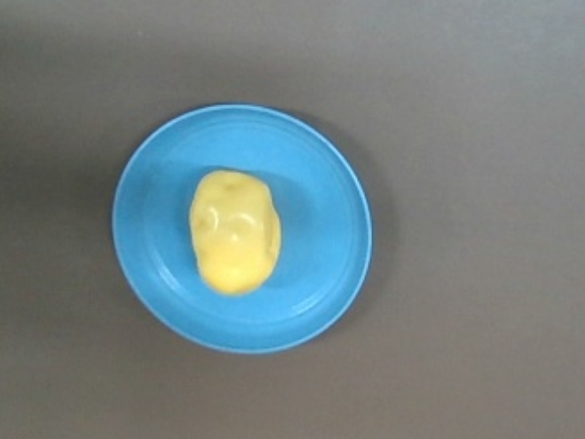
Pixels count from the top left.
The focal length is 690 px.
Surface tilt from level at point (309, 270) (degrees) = 6
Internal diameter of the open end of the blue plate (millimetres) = 187
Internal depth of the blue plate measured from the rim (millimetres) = 15
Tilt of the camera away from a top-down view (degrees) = 19
